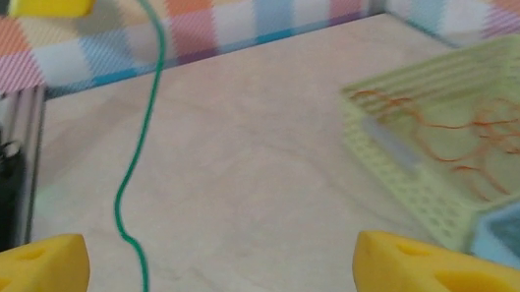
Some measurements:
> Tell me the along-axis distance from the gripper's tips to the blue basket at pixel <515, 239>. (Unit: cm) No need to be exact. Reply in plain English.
18 centimeters.
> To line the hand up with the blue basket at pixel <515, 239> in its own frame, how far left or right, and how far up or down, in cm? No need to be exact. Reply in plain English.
Move 25 centimeters to the right and 17 centimeters down.
